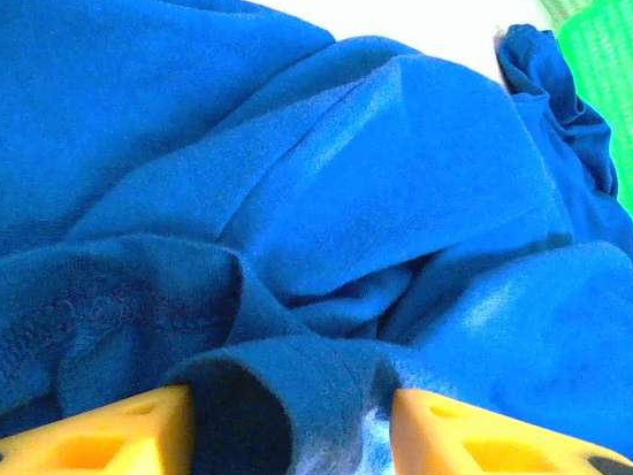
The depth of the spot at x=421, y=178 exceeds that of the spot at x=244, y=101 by 2.1 centimetres.
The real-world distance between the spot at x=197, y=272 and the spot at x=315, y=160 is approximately 4.5 centimetres.
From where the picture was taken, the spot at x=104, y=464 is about 7.0 centimetres away.
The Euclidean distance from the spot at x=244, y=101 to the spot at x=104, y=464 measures 10.2 centimetres.
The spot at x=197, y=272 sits 9.9 centimetres from the camera.
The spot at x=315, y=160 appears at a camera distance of 12.2 centimetres.
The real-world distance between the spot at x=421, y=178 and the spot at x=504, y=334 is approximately 6.2 centimetres.
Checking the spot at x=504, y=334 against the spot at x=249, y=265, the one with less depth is the spot at x=249, y=265.
